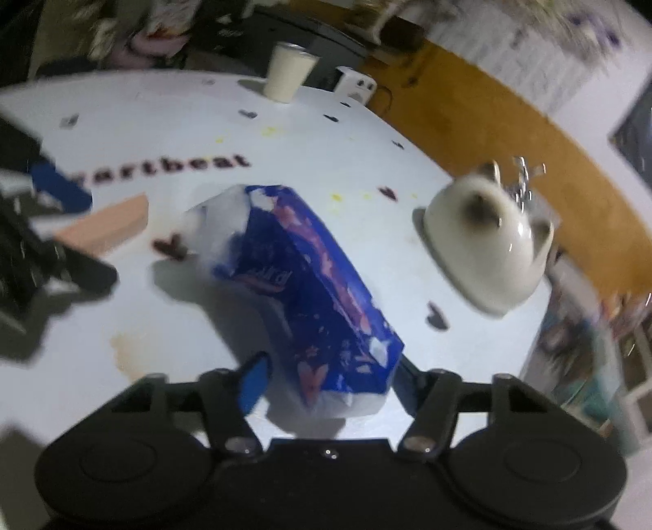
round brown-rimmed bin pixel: Not in view.
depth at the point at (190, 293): 18.4 cm.
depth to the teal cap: No teal cap in this image.
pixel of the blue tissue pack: (310, 285)
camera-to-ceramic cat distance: 27.5 cm.
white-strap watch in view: No.
